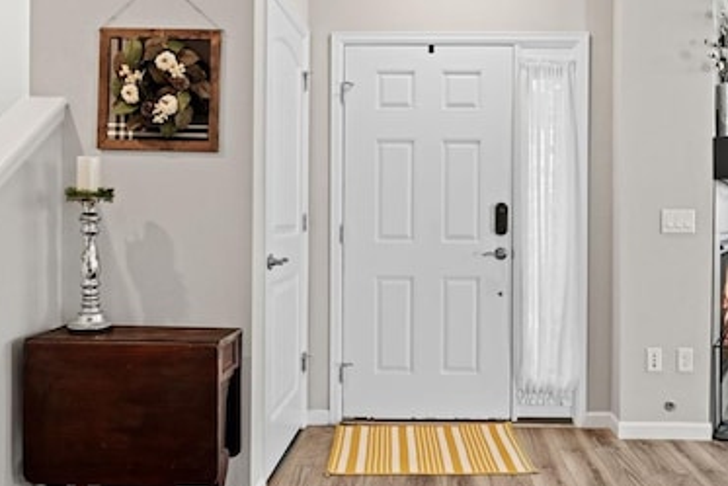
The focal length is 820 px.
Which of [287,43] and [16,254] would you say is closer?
[16,254]

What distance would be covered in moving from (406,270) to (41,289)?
6.36ft

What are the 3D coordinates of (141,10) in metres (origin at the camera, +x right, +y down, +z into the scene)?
(-0.84, -0.88, 3.13)

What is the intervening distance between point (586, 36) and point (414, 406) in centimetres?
218

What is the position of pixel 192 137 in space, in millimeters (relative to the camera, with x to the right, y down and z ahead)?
(-642, -398, 3113)

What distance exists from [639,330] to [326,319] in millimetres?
1619

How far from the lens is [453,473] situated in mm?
3575

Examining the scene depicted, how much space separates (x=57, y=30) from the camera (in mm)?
3152

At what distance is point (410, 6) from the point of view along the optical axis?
4.29 m

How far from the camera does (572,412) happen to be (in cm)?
435

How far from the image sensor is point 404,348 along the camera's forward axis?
4406 millimetres

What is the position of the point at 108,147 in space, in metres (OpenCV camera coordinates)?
(-0.96, -0.36, 3.14)

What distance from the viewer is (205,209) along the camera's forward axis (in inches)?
123

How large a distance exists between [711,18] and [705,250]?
117 centimetres

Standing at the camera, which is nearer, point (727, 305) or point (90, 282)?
point (90, 282)

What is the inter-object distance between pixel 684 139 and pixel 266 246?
7.12 ft

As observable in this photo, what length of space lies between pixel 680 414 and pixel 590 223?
1.06 metres

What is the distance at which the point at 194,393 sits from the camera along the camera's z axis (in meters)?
2.76

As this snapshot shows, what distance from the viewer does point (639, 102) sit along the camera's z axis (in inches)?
158

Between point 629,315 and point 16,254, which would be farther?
point 629,315

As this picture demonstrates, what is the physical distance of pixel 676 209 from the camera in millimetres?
4001
